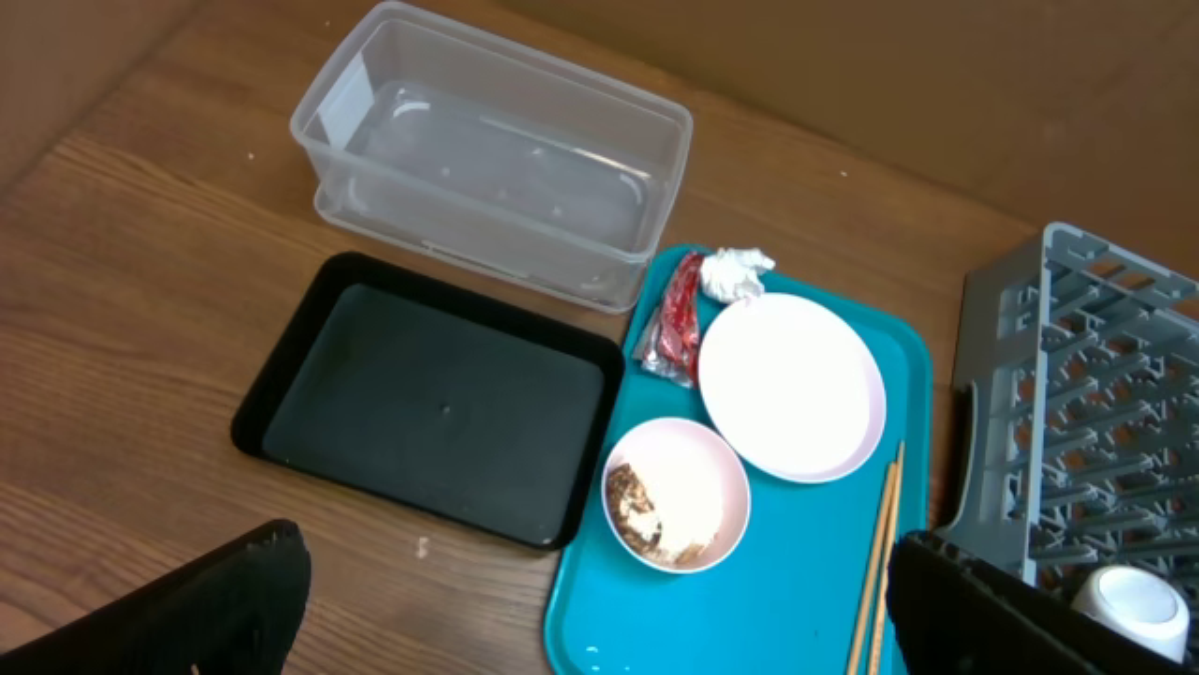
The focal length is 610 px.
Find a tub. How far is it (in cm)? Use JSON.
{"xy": [491, 150], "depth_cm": 63.3}
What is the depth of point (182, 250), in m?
0.533
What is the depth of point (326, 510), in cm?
46.8
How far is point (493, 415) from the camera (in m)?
0.521
